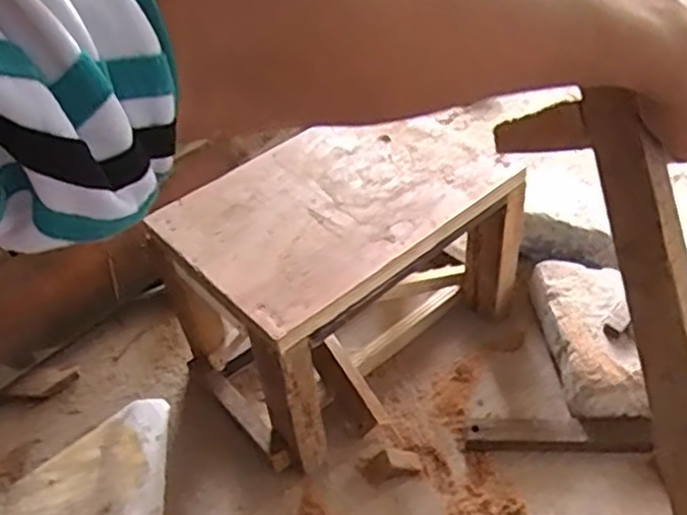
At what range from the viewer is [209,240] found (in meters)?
0.675

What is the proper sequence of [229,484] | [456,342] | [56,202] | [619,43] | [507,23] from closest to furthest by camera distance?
[56,202]
[507,23]
[619,43]
[229,484]
[456,342]

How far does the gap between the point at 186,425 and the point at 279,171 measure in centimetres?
30.1

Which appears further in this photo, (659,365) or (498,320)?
(498,320)

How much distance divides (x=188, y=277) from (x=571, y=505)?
1.427 ft

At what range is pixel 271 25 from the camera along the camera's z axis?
219mm

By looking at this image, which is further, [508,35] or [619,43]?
[619,43]

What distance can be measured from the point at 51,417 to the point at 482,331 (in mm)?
511

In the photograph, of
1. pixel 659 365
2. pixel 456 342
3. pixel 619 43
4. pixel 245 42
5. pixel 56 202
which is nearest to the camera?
pixel 56 202

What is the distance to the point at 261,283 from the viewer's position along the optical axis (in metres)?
0.620

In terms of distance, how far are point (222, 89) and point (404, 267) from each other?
0.440 metres

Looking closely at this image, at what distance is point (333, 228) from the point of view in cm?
67.7

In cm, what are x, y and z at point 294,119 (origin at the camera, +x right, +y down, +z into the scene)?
(-1.8, -5.0, 25.7)

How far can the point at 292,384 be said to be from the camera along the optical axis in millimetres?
617

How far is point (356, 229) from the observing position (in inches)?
26.49

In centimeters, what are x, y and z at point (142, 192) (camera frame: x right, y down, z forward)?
(-5.8, -1.9, 20.2)

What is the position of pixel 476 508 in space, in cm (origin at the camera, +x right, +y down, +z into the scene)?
(13.0, 24.6, 67.6)

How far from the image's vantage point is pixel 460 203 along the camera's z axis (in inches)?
26.95

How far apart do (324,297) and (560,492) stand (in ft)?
1.031

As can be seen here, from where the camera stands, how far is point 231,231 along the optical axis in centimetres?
68.0

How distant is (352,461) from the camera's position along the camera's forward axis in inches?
28.60

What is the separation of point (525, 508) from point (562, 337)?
18.9 cm
